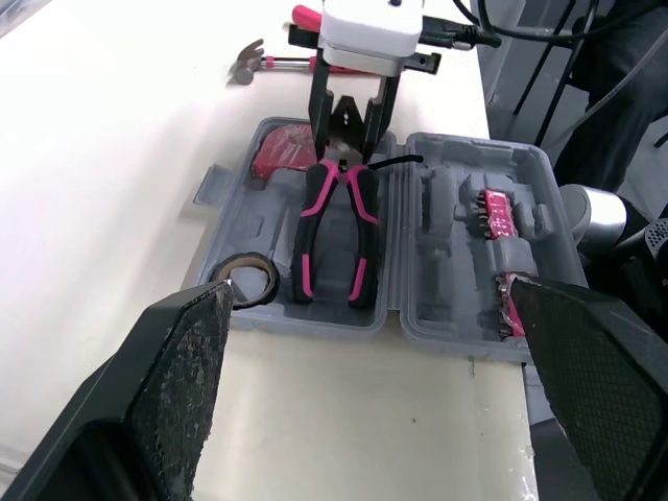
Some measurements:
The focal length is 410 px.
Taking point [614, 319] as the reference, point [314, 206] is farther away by 7.4 inches.
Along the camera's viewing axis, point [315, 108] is 11.0 inches out.
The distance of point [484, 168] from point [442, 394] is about 7.6 inches.
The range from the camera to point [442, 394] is 9.0 inches.
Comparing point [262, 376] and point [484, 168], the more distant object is point [484, 168].
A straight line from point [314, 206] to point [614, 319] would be 7.9 inches long.
